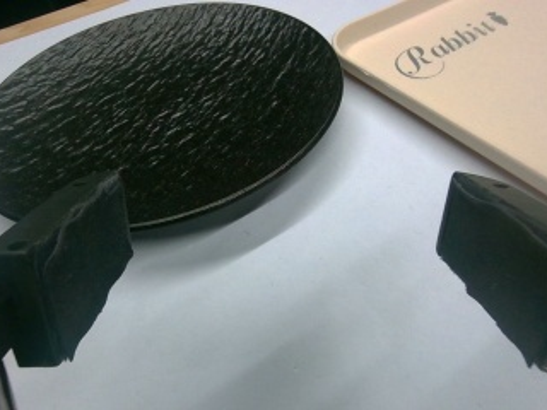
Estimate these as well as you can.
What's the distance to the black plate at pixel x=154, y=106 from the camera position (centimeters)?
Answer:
21.1 centimetres
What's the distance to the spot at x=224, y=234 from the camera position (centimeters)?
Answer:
16.0 centimetres
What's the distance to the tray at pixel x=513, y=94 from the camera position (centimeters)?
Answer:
20.9 centimetres
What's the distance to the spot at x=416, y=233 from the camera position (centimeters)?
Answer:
15.5 centimetres
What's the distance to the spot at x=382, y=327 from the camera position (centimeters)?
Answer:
13.0 centimetres
